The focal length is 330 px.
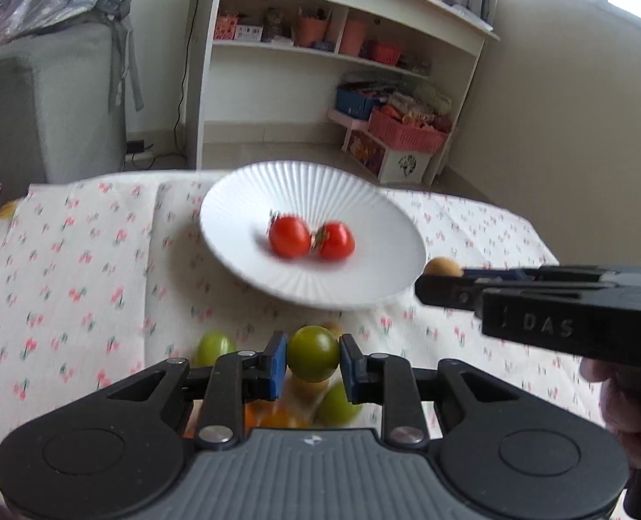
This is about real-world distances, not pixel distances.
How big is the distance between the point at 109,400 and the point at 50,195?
0.353 m

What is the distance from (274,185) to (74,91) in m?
0.363

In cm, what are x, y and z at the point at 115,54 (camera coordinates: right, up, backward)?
(-46.7, 47.8, -52.2)

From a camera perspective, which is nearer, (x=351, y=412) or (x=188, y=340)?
(x=351, y=412)

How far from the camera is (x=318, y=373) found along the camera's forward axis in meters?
0.137

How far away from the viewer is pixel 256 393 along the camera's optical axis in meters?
0.101

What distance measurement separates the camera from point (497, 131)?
1055 millimetres

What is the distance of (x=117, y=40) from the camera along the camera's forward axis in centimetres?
49.5

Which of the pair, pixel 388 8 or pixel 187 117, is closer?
pixel 388 8

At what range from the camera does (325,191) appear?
36.2cm

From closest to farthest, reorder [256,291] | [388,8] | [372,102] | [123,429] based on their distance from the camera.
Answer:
[123,429]
[256,291]
[388,8]
[372,102]

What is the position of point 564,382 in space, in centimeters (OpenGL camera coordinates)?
(26.7, -13.1, -26.0)

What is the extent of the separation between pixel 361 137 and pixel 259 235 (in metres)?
1.149

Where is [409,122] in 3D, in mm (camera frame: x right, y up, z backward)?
(331, 507, -1089)

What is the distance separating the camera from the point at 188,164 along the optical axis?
101.4cm

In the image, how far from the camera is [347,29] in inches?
37.69

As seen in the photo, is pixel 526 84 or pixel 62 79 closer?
pixel 62 79

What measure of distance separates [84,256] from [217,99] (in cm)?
109.6

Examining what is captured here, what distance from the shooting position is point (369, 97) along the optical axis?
116.1 centimetres

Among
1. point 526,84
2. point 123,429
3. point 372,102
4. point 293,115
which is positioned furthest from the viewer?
point 293,115

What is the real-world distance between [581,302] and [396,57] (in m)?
1.330

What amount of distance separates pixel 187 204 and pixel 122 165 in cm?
77.8

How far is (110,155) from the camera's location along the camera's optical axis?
0.666 meters
